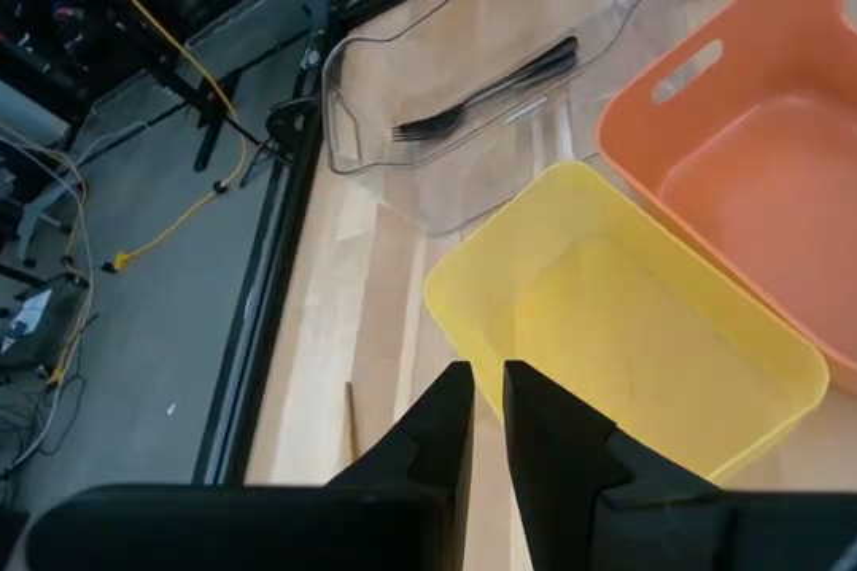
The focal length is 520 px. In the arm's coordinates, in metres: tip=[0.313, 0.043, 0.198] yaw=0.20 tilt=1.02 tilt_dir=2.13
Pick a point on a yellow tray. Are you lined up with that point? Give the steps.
Yellow tray: at (571, 291)
Spot straight below the gripper: (663, 519)
Error right in the image ≈ -0.026 m
Error up in the image ≈ 0.144 m
Image right, in the arm's axes = (cos(yaw), sin(yaw)) = (cos(0.20), sin(0.20)) = (0.980, 0.199)
Image up, in the arm's axes = (-sin(yaw), cos(yaw)) = (-0.199, 0.980)
Move = error right × image right + error up × image up = -0.026 × (0.980, 0.199) + 0.144 × (-0.199, 0.980) = (-0.054, 0.136) m
Goal = tip + move = (0.313, 0.043) + (-0.054, 0.136) = (0.259, 0.179) m
Length of the move = √((-0.054)² + 0.136²) = 0.146 m
Lined up (within 0.02 m)? 0.146 ≥ 0.02, so no
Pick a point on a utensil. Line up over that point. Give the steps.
Utensil: at (430, 128)
Spot straight below the gripper: (663, 519)
Error right in the image ≈ -0.128 m
Error up in the image ≈ 0.351 m
Image right, in the arm's axes = (cos(yaw), sin(yaw)) = (cos(0.20), sin(0.20)) = (0.980, 0.199)
Image up, in the arm's axes = (-sin(yaw), cos(yaw)) = (-0.199, 0.980)
Move = error right × image right + error up × image up = -0.128 × (0.980, 0.199) + 0.351 × (-0.199, 0.980) = (-0.195, 0.319) m
Goal = tip + move = (0.313, 0.043) + (-0.195, 0.319) = (0.118, 0.362) m
Length of the move = √((-0.195)² + 0.319²) = 0.374 m
Already lined up (within 0.02 m)? 0.374 ≥ 0.02, so no
